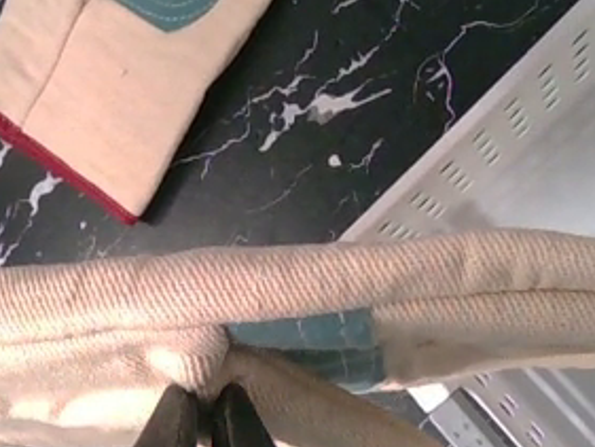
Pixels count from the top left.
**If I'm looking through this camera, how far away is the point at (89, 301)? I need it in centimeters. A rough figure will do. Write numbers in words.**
thirteen centimetres

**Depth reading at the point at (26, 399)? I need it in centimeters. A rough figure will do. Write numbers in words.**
fifteen centimetres

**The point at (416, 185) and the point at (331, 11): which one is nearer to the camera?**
the point at (416, 185)

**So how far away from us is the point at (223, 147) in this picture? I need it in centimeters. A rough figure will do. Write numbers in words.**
forty centimetres

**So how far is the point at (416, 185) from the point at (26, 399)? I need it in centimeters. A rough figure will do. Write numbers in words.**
seventeen centimetres

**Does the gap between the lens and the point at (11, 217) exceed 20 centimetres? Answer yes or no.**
yes

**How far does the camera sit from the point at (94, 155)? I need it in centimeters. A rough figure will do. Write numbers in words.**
forty centimetres

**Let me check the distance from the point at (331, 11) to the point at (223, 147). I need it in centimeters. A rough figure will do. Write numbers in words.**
eight centimetres

